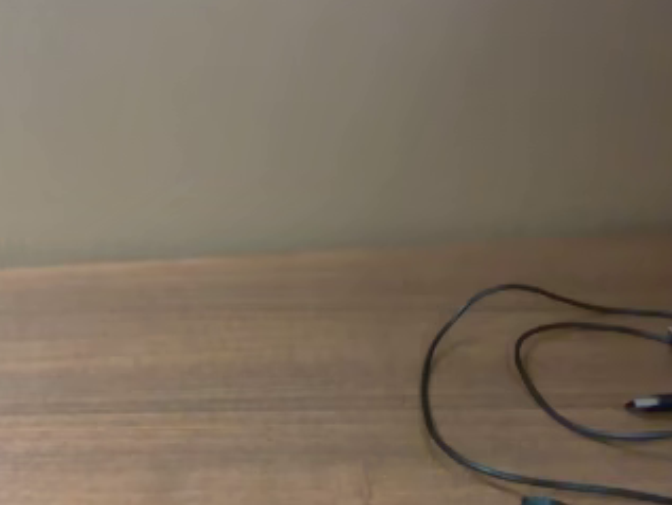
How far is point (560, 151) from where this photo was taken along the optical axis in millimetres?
651

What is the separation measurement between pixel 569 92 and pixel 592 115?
31 mm

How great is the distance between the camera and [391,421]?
0.412 m

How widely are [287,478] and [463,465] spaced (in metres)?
0.093

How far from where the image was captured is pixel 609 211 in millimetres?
681

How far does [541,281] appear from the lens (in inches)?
22.87

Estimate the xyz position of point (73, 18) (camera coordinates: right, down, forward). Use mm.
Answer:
(-214, -193, 538)

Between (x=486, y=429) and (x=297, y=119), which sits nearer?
(x=486, y=429)

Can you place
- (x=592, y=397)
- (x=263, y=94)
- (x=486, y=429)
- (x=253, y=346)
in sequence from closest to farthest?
(x=486, y=429) → (x=592, y=397) → (x=253, y=346) → (x=263, y=94)

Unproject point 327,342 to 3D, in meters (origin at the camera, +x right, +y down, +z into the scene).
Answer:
(-0.008, 0.063, 0.490)

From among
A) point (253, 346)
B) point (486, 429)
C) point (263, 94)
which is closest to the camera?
point (486, 429)

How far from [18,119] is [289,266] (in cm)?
26.9

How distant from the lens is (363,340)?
49.4 centimetres

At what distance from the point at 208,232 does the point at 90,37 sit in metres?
0.200

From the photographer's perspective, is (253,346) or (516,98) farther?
(516,98)

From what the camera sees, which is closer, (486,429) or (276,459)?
(276,459)

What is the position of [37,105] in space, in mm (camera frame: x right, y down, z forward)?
(-256, -128, 560)

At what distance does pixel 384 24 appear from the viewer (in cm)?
58.2

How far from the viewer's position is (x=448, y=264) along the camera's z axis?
0.609 metres

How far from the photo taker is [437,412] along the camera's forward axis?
42.3cm

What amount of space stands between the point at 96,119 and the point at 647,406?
0.454m

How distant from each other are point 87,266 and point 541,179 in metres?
0.413

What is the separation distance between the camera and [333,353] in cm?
47.8
